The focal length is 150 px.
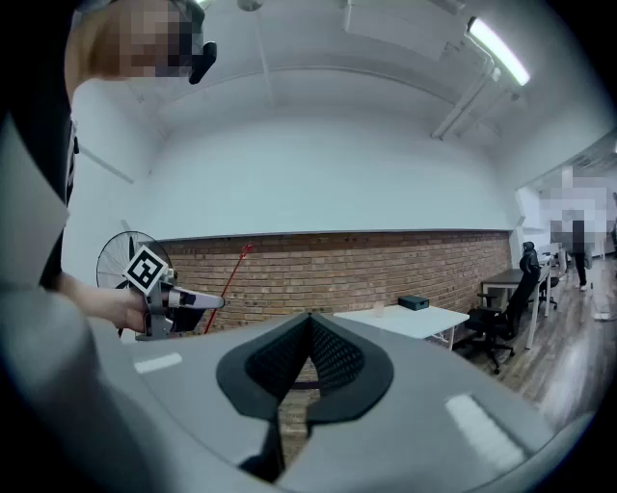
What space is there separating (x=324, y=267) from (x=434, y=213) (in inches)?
47.23

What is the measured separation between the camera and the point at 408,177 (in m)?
1.213

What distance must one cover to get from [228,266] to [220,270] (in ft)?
0.292

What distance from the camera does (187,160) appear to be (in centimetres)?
121.6

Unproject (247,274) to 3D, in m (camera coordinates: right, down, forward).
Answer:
(-0.546, 0.264, 1.193)

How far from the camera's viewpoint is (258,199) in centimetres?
114.7

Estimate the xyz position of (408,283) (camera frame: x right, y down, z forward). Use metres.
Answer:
(0.909, 0.363, 1.179)

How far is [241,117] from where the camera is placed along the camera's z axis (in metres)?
1.303

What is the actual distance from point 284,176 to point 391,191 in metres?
0.966

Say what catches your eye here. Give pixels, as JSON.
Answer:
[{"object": "stick", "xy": [228, 284]}]

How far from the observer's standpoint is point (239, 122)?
4.233 ft

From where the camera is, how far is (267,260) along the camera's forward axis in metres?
1.217

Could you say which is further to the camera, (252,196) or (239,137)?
(239,137)

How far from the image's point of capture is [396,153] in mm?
1260

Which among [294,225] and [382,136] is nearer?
[294,225]

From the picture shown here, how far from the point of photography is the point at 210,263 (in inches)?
47.56

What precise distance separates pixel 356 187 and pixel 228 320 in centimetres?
163.4
